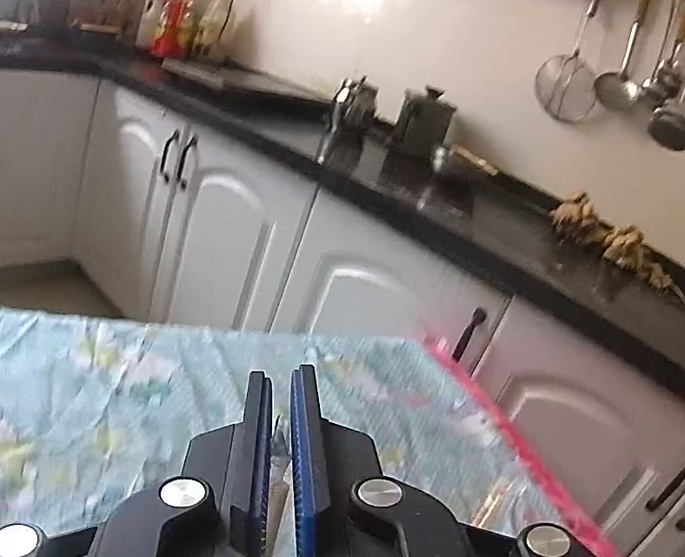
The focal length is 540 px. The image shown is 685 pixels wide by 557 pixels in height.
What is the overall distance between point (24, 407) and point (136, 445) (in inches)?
4.34

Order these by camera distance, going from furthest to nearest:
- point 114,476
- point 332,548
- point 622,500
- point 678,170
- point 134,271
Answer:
point 134,271, point 678,170, point 622,500, point 114,476, point 332,548

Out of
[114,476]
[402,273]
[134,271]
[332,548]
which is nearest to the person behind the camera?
[332,548]

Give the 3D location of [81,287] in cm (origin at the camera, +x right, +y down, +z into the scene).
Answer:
(-78.1, 3.1, 147.7)

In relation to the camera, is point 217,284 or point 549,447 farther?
point 217,284

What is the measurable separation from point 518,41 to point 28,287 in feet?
4.933

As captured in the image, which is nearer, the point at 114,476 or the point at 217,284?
the point at 114,476

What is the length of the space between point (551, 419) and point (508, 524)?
28.1 centimetres

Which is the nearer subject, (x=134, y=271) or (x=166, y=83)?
(x=166, y=83)

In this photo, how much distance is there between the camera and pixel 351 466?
0.094m

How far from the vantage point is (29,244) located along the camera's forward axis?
4.579 feet

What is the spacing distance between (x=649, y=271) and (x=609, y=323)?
0.443m

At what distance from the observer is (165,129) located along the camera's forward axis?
3.863 feet

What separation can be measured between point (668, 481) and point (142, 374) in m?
0.716

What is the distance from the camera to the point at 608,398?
678 mm

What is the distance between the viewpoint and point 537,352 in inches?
29.02

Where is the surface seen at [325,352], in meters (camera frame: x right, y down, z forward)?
(-0.021, 0.094, 0.689)

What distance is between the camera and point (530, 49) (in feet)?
3.870

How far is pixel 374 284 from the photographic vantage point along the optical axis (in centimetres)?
89.5

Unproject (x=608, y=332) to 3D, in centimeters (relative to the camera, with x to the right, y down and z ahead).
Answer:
(35.9, 7.2, 65.4)

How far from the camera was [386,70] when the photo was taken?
56.14 inches

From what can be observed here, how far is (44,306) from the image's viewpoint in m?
1.342

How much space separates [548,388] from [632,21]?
2.914ft
